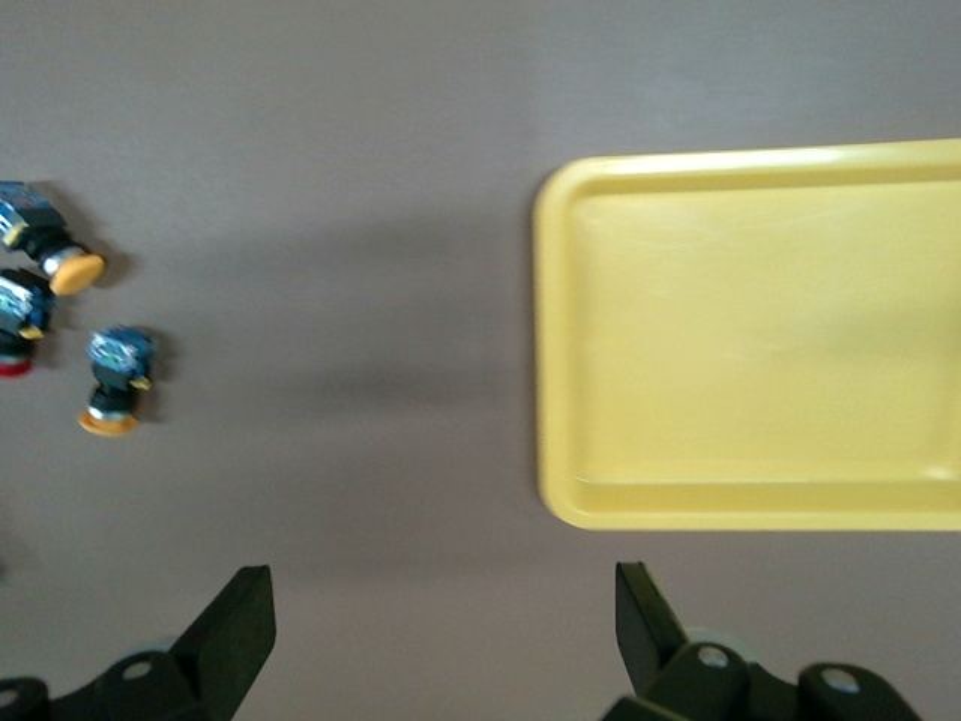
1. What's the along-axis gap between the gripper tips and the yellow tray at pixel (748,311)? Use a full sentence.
Moving straight along its axis, the tool tip reaches the level of the yellow tray at pixel (748,311) after 24.6 centimetres.
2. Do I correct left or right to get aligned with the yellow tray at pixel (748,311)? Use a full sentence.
Relative to the gripper, the yellow tray at pixel (748,311) is on the right.
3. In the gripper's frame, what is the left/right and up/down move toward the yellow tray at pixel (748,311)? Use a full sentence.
To center the yellow tray at pixel (748,311) on the tool axis, the gripper moves 19.7 centimetres to the right and 6.7 centimetres up.
